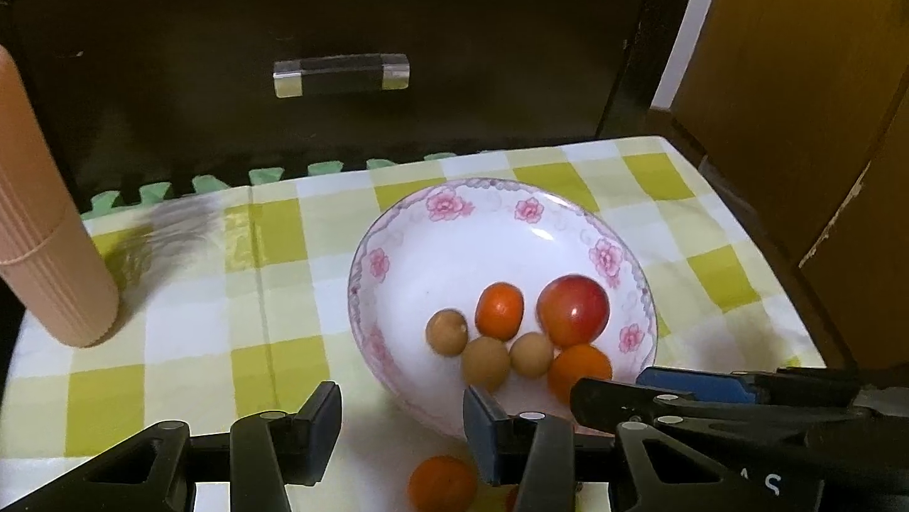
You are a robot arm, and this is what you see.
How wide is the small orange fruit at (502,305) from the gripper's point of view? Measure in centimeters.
2.6 centimeters
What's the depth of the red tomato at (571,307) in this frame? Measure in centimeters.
24.3 centimeters
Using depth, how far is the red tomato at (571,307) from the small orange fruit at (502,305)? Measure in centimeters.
3.8 centimeters
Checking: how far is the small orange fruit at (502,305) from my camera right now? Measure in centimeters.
25.0 centimeters
